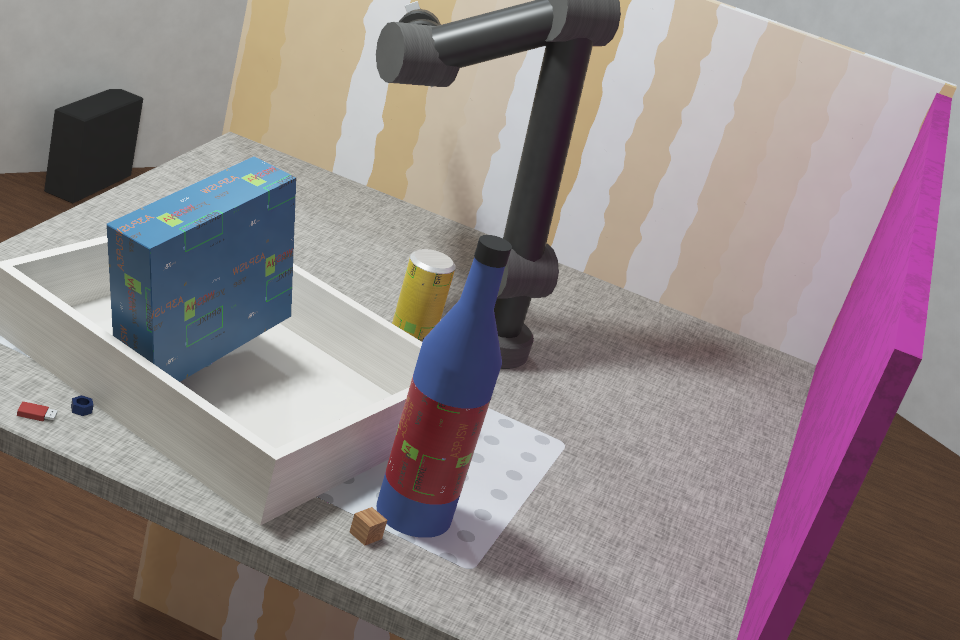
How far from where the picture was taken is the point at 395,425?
138.3 cm

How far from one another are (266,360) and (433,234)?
486 mm

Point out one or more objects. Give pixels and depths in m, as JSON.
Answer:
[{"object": "box", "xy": [204, 267], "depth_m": 1.340}, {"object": "plug", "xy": [36, 411], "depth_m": 1.307}]

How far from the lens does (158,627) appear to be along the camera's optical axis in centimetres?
243.4

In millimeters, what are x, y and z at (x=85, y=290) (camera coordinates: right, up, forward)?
(-435, 33, 1503)

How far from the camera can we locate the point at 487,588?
1.265m

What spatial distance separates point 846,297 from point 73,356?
101.7 centimetres

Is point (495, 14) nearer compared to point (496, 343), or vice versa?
point (496, 343)

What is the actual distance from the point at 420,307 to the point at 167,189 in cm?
48.4

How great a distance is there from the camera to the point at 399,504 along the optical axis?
129.3cm

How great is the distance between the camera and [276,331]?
156.8 cm

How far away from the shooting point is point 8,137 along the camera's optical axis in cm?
377.8

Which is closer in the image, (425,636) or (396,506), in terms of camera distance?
(425,636)

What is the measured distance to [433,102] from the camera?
1936 millimetres

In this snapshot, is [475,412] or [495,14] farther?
[495,14]

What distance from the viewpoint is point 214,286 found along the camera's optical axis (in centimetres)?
136.6

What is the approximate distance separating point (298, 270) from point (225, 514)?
1.252 ft

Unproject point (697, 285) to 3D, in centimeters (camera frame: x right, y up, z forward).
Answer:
(30.4, 4.8, 190.4)
